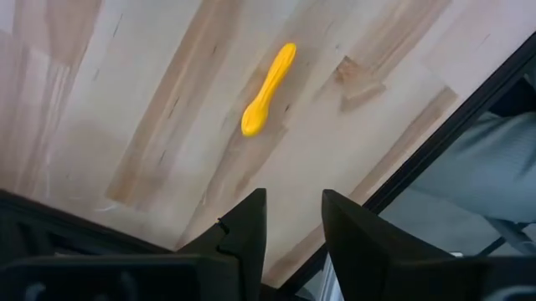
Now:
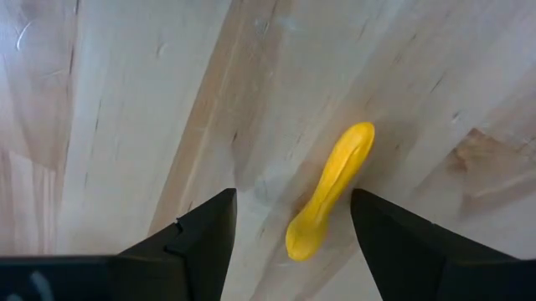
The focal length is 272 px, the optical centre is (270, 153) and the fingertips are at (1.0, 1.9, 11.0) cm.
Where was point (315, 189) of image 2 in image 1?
[261, 88]
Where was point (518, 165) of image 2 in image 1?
[367, 80]
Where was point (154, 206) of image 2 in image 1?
[147, 103]
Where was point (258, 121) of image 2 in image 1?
[230, 40]
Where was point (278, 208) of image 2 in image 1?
[237, 104]
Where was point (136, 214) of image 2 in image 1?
[131, 109]
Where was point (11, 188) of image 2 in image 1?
[24, 79]
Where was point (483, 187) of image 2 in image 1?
[352, 93]
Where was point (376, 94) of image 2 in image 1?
[297, 29]
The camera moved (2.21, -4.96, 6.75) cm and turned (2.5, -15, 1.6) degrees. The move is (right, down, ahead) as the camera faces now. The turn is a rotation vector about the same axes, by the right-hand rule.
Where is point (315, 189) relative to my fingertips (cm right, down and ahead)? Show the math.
Match in image 1: (261, 88)
Lens distortion: small
Without the rotation = (261, 88) rotated by (-2.5, 15, -1.6) degrees = (331, 98)
Parallax in y = 98 − 189 = -91 px
Pixels from centre = 98 − 153 = -55 px
Depth = (focal length × move down − pixels from centre × move ahead) ÷ parallax = (272 × (-4.96) − (-55) × 6.75) ÷ (-91) = (-1349.12 − (-371.25)) ÷ (-91) = -977.87 ÷ (-91) = 10.7 cm
Right of the camera = (x − centre x) × depth ÷ focal length = (315 − 270) × 10.7 ÷ 272 = 1.8 cm
Down from the camera = (y − centre y) × depth ÷ focal length = (189 − 153) × 10.7 ÷ 272 = 1.4 cm
Offset = (right, down, depth) − fingertips = (1.8, 1.4, 10.7) − (1.0, 1.9, 11.0) = (0.8, -0.5, -0.3) cm
Between the fingers? yes
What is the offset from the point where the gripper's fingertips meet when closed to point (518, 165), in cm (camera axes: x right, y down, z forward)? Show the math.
Match in image 1: (367, 80)
Lens distortion: small
Without the rotation = (367, 80) rotated by (-2.5, 15, -1.6) degrees = (454, 79)
Parallax in y = 79 − 165 = -86 px
Pixels from centre = 79 − 153 = -74 px
Depth = (focal length × move down − pixels from centre × move ahead) ÷ parallax = (272 × (-4.96) − (-74) × 6.75) ÷ (-86) = (-1349.12 − (-499.5)) ÷ (-86) = -849.62 ÷ (-86) = 9.9 cm
Right of the camera = (x − centre x) × depth ÷ focal length = (518 − 270) × 9.9 ÷ 272 = 9.0 cm
Down from the camera = (y − centre y) × depth ÷ focal length = (165 − 153) × 9.9 ÷ 272 = 0.4 cm
Offset = (right, down, depth) − fingertips = (9.0, 0.4, 9.9) − (1.0, 1.9, 11.0) = (8.0, -1.5, -1.1) cm
Between the fingers? no
